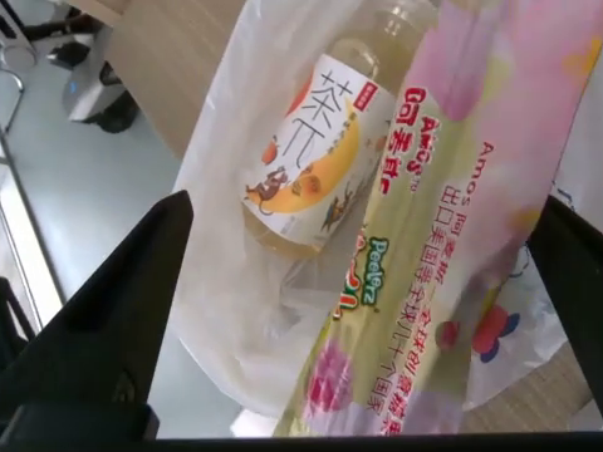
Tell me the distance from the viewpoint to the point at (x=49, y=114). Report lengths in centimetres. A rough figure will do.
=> 230 cm
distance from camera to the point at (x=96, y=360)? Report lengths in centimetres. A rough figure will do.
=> 7 cm
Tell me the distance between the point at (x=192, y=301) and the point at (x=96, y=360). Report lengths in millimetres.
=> 197 mm
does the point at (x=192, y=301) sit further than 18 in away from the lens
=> no
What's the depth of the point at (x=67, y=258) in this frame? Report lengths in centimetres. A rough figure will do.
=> 202 cm
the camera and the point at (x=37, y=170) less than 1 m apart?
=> no
